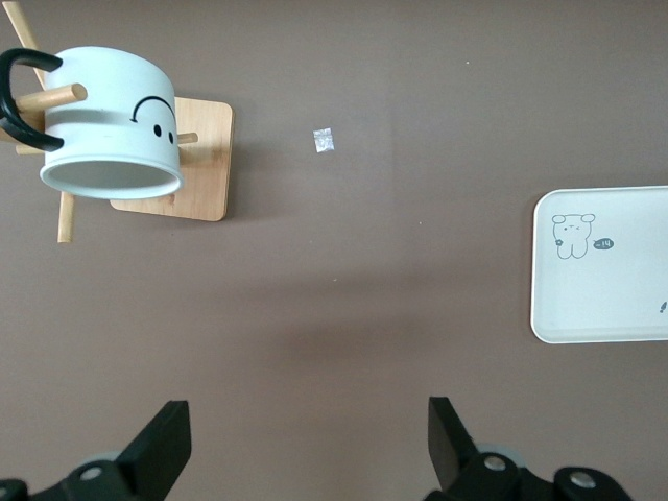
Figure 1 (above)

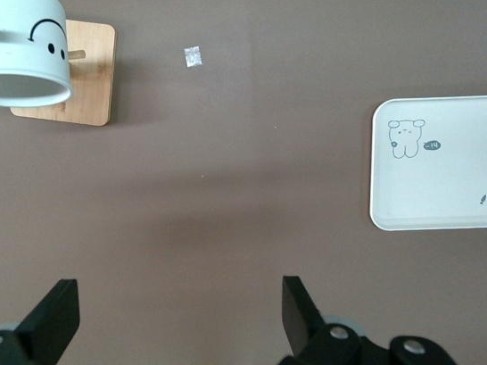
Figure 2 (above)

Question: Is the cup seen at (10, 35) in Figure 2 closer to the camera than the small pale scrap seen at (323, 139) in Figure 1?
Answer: yes

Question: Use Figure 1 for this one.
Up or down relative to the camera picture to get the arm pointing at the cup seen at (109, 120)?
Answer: up

